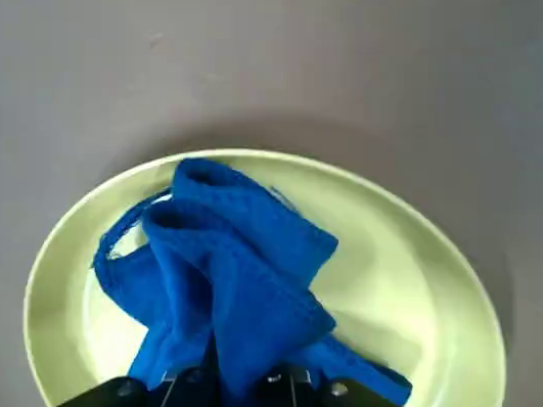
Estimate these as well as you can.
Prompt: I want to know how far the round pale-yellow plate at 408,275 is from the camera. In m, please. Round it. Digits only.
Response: 0.15

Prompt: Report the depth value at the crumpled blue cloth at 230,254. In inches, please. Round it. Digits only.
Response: 5

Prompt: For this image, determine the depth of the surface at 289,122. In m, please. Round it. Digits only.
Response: 0.14

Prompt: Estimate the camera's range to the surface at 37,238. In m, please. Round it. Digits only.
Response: 0.17

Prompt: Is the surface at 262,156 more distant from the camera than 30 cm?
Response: no

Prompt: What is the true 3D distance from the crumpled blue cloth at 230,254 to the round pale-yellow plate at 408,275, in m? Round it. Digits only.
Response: 0.07

